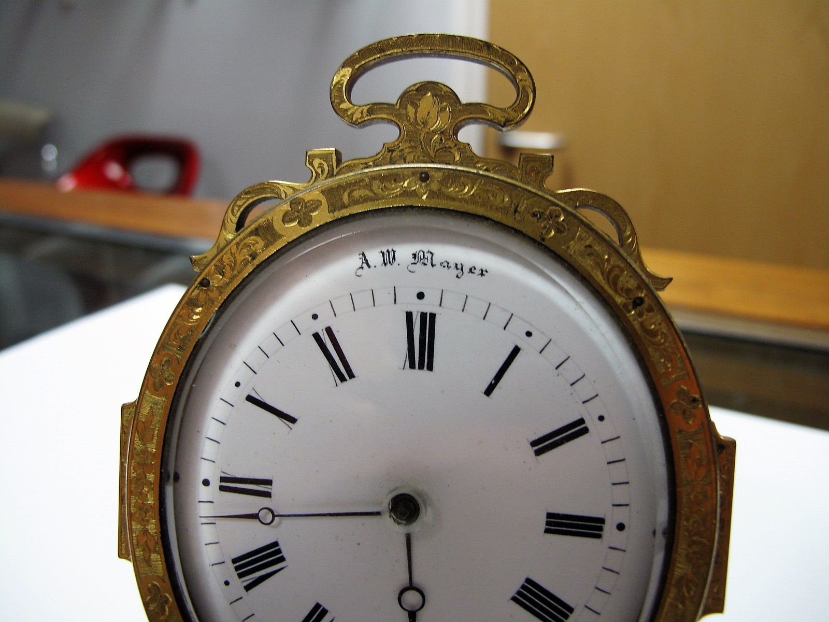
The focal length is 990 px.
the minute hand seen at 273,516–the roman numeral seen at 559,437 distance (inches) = 2
